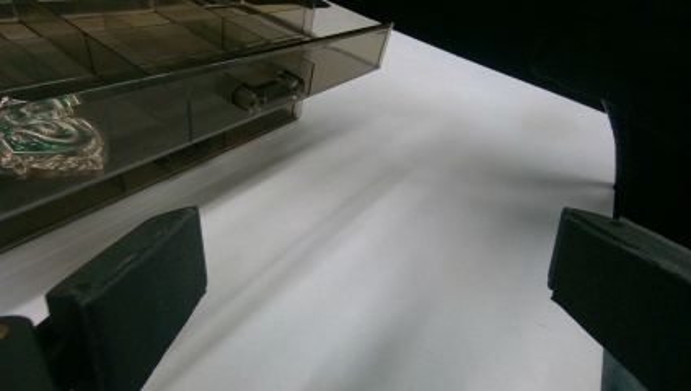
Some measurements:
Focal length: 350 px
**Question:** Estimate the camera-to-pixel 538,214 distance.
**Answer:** 27.3cm

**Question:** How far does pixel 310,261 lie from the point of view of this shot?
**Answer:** 19.3cm

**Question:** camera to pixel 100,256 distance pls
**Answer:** 6.0cm

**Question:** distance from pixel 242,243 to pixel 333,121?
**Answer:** 16.2cm

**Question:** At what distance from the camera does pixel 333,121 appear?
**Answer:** 31.7cm

